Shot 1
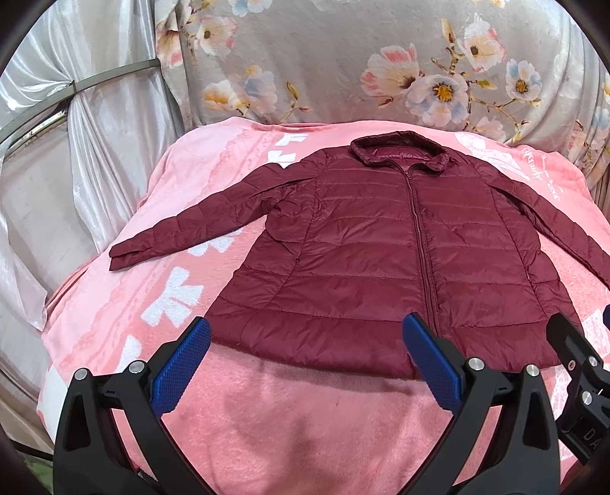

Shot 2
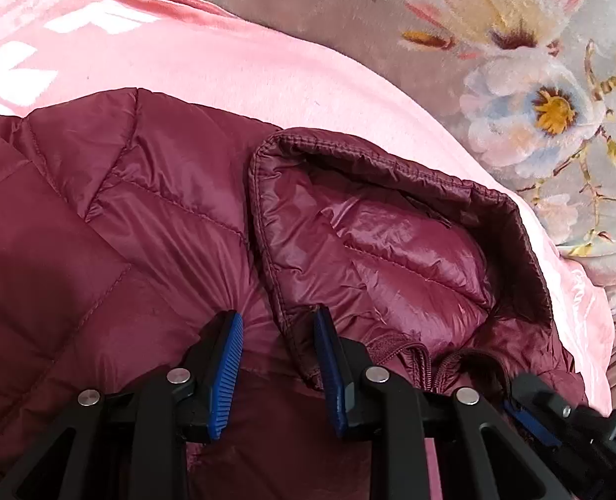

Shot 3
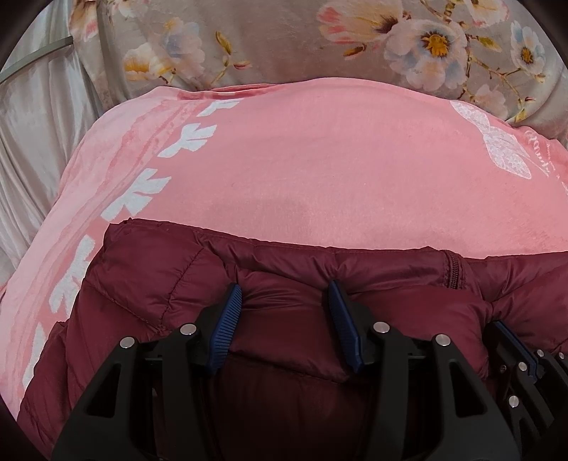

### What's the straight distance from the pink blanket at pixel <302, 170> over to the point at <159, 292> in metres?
approximately 0.185 m

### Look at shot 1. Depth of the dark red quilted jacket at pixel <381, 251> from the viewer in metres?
approximately 0.294 m

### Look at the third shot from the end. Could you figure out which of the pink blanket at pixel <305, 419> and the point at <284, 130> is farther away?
the point at <284, 130>

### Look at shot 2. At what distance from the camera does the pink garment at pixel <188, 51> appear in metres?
approximately 0.190 m

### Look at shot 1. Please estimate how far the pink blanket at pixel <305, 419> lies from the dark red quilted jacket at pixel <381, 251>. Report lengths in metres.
approximately 0.218 m

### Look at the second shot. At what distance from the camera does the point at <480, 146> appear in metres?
approximately 0.348 m

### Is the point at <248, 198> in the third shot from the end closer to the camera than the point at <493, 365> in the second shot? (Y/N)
N

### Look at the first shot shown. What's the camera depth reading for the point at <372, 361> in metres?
approximately 0.182 m

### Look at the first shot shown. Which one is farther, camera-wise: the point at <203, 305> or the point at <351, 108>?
the point at <351, 108>

